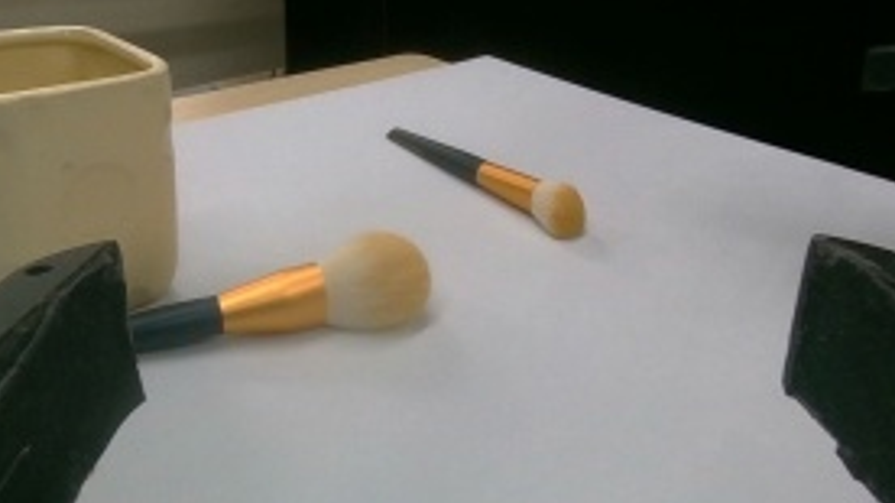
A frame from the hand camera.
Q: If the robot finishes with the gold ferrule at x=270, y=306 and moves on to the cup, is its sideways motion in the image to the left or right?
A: Left
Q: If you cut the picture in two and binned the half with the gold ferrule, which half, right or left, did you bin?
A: Left
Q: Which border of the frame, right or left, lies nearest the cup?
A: Left
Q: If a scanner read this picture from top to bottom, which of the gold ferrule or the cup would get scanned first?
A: The cup
